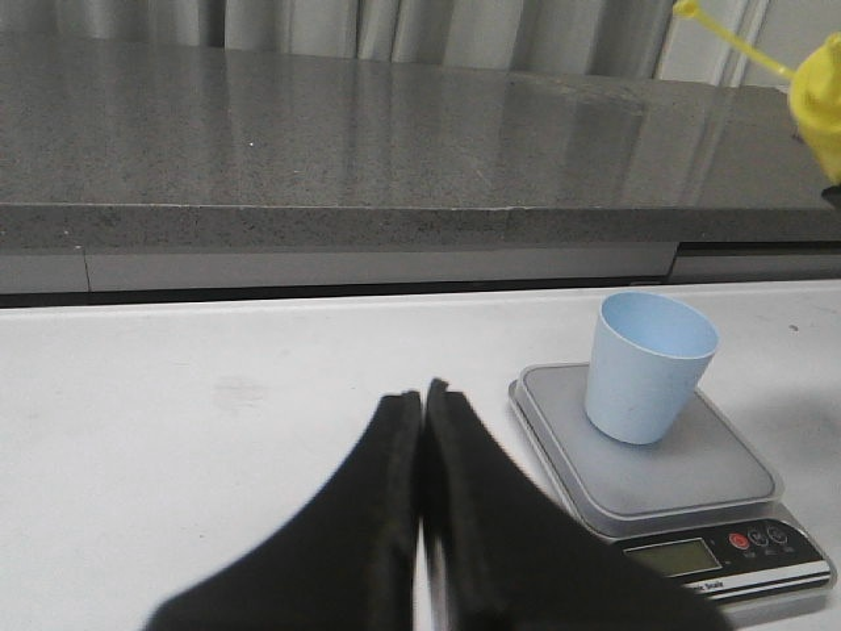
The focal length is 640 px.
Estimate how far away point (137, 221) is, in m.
0.531
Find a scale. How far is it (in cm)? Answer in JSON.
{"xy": [687, 502], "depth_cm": 40.1}
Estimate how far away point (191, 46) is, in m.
1.052
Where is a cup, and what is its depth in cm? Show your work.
Location: (637, 373)
Endpoints: (621, 439), (668, 297)
Size in pixels = √((668 − 621)² + (439 − 297)²) = 150 px
Physical size ≈ 10.2 cm
Distance = focal length × physical size / size in pixels = 640 × 10.2 / 150 = 43.5 cm
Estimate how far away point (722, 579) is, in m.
0.374
